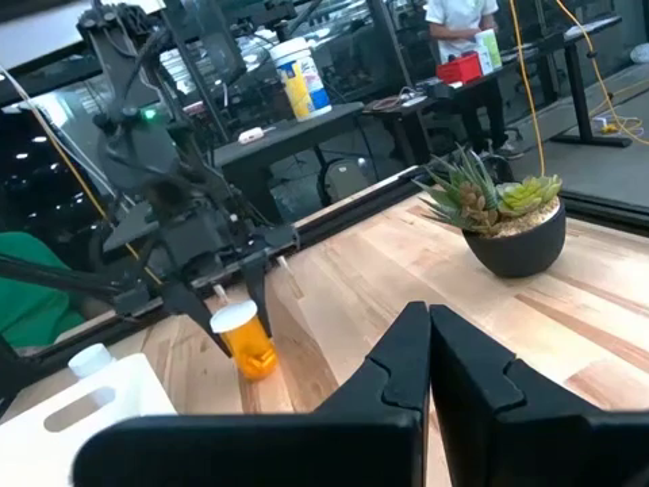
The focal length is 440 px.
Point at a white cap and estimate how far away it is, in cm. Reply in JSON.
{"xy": [231, 317], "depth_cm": 42.0}
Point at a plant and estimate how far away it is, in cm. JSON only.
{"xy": [472, 204], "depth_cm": 41.3}
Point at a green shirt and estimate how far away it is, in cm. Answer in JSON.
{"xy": [27, 310], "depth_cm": 124.2}
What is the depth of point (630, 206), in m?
0.455
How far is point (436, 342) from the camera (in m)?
0.086
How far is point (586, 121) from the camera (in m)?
3.203
